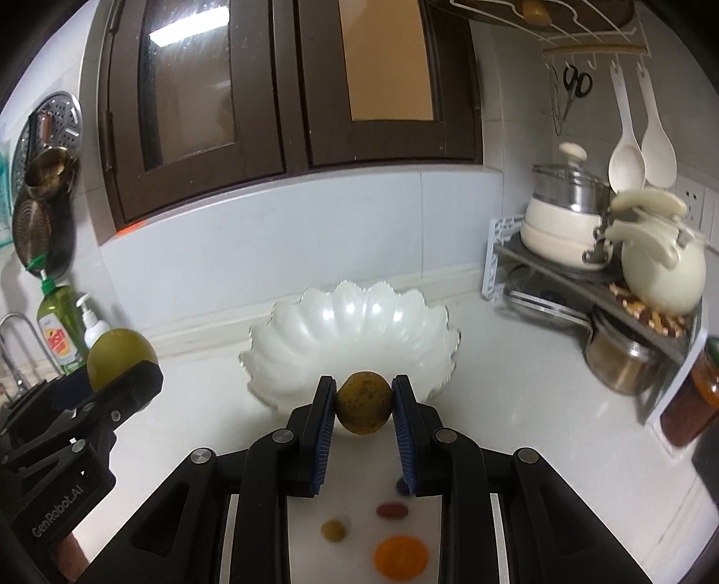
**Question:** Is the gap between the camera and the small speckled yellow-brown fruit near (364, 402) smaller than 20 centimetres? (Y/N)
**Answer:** Y.

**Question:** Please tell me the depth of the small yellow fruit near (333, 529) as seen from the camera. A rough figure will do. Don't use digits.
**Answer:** Nineteen centimetres.

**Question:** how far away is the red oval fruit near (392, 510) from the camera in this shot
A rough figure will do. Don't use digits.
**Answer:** Twenty-one centimetres.

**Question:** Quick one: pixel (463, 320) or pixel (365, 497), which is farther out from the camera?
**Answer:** Pixel (463, 320).

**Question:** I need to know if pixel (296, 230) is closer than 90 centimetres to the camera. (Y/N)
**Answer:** Y.

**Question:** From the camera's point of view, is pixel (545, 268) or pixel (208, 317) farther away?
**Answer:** Pixel (208, 317).

